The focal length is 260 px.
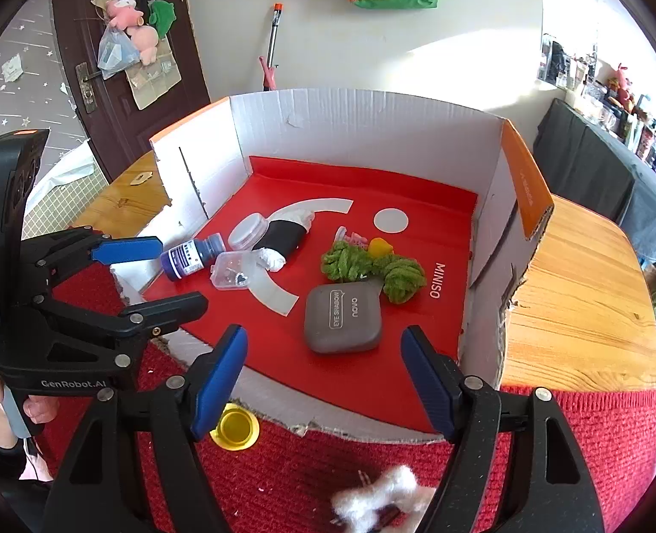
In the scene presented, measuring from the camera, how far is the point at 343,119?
220mm

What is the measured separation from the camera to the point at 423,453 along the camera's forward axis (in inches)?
4.73

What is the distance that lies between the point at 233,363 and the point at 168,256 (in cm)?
14.7

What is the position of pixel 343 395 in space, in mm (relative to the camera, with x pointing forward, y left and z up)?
(142, -9, -76)

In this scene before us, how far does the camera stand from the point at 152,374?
161 millimetres

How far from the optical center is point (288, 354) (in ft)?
0.540

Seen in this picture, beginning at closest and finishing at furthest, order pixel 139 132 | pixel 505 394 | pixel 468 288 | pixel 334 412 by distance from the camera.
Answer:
pixel 505 394 < pixel 334 412 < pixel 468 288 < pixel 139 132

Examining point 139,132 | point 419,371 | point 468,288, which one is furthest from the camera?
point 139,132

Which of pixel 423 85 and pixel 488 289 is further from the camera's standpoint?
pixel 423 85

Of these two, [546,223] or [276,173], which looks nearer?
[546,223]

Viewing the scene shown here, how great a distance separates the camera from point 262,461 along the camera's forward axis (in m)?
0.124

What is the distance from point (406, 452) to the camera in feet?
0.400

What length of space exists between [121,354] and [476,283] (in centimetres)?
22.6

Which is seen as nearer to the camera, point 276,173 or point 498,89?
point 276,173

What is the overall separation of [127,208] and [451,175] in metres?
0.450

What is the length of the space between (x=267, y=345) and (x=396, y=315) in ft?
0.298

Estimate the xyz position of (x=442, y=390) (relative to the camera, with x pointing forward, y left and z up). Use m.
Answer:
(0.072, -0.036, -0.039)

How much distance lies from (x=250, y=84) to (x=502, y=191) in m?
1.501

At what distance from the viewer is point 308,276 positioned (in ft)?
0.683

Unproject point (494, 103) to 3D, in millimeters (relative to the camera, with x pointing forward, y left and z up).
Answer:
(808, -730, 701)

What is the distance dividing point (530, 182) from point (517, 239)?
1.30 inches

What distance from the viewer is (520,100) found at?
73.1cm

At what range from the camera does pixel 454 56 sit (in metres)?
0.729
